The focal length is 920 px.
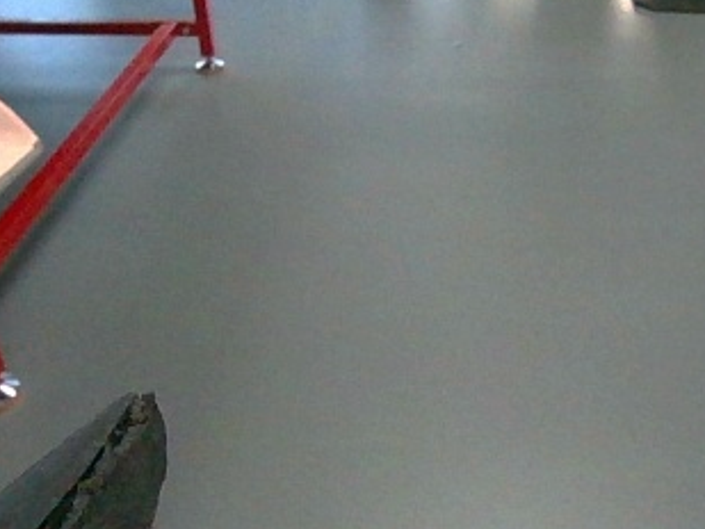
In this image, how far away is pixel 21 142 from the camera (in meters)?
0.37

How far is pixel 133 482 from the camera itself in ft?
0.31

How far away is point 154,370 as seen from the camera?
1658 millimetres

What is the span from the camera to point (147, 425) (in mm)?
98
